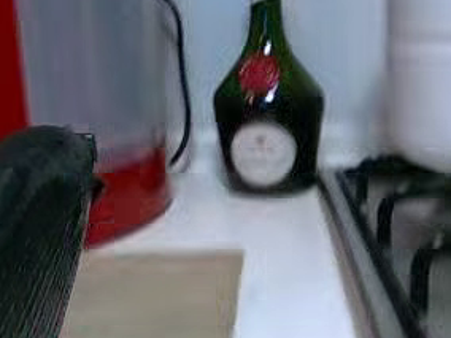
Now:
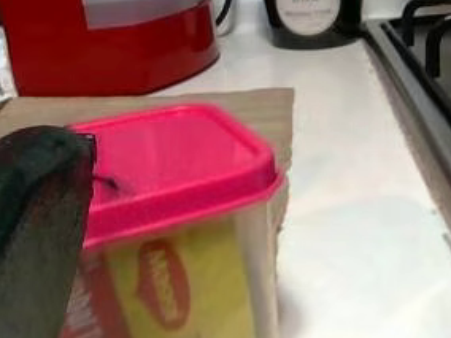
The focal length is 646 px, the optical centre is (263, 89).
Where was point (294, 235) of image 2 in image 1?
out of view
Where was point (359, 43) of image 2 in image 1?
[313, 192]
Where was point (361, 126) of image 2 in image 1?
[308, 306]
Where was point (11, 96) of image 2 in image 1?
out of view
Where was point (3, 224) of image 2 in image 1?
on the gripper
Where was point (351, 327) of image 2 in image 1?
out of view
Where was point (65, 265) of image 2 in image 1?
on the gripper
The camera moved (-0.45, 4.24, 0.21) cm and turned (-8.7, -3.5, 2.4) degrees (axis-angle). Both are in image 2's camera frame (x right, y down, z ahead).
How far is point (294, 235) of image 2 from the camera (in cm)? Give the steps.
Same point in image 1: out of view, so can't triangulate
Depth by eye ≈ 24.8 cm
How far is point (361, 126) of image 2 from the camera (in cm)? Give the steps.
Same point in image 1: (308, 306)
Lens distortion: small
Without the rotation = (308, 306) rotated by (8.7, 3.5, -2.4) degrees = (352, 200)
Disparity in y = 200 − 126 = 74 px
Pixels from centre = 200 − 89 = 111 px
Depth = (focal length × move down − pixels from centre × move ahead) / disparity = (646 × 4.24 − 111 × 0.21) / 74 = (2739.04 − 23.31) / 74 = 2715.73 / 74 = 36.7 cm
